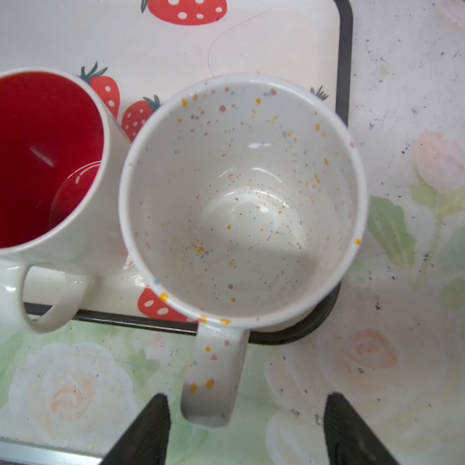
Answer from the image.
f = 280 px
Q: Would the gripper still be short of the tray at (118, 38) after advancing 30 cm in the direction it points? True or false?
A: False
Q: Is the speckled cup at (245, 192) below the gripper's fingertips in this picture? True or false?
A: False
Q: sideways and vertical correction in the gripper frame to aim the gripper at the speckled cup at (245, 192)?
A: 0.1 cm to the right; 3.7 cm up
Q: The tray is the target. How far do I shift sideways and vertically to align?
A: 10.3 cm to the left; 13.2 cm up
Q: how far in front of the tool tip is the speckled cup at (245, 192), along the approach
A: 11.9 cm
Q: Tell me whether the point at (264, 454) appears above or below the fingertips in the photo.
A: Below
